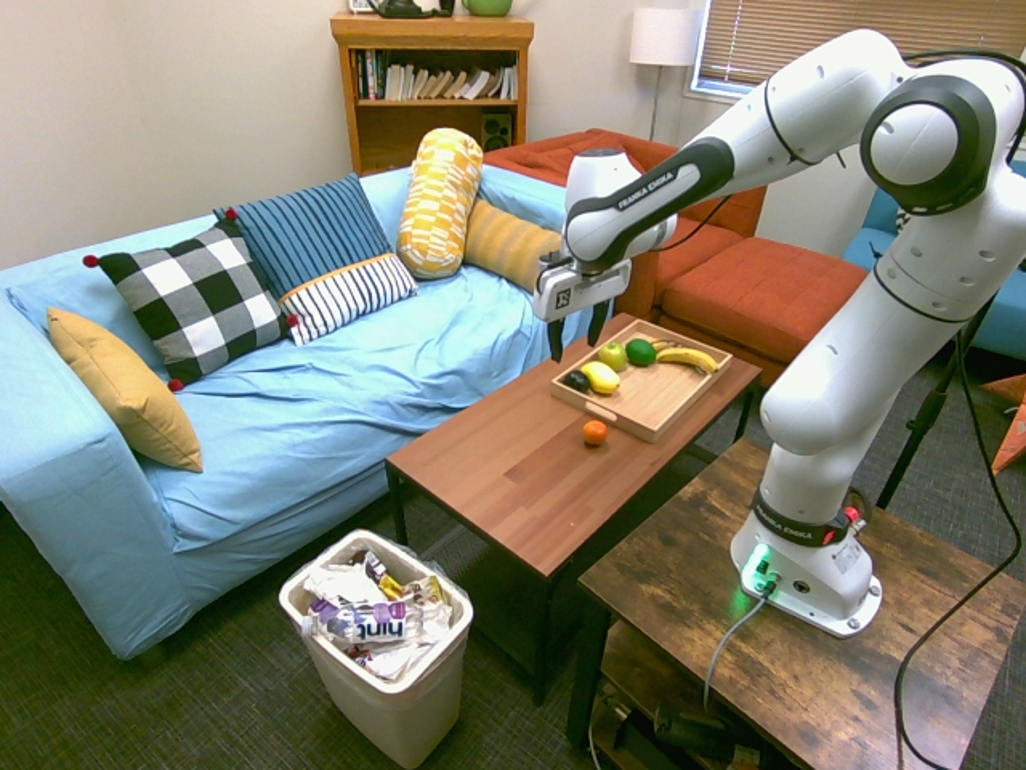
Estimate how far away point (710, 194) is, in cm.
75.9
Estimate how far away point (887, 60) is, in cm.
63.0
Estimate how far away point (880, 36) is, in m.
0.64
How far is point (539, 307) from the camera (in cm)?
101.4
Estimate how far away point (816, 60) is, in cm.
65.3
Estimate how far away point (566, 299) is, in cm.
102.8
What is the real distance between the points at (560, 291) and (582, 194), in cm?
15.2
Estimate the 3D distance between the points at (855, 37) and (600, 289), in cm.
51.5
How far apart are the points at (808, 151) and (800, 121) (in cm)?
4.1
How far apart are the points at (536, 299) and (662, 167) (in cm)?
31.4
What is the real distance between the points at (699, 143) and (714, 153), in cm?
2.2
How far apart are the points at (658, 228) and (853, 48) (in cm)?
31.9
